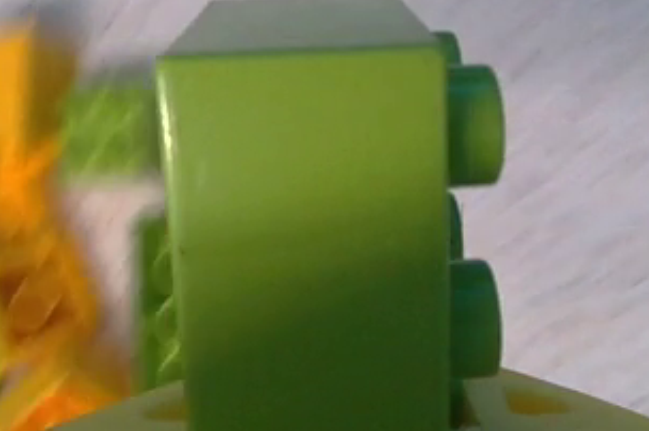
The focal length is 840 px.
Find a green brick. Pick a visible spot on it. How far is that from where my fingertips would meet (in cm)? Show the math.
Where the fingertips would meet: at (350, 408), depth ~ 9.3 cm
Green brick: at (304, 218), depth ~ 5.7 cm
Forward = object depth - fingertip depth = 5.7 - 9.3 = -3.6 cm
Right of the fingertips ~ -0.4 cm
Down from the fingertips ~ -2.6 cm
Distance = sqrt(forward**2 + right**2 + down**2) = sqrt((-3.6)**2 + (-0.4)**2 + (-2.6)**2) = 4.5 cm
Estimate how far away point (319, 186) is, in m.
0.06
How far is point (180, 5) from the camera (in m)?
0.29
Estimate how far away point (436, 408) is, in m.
0.06
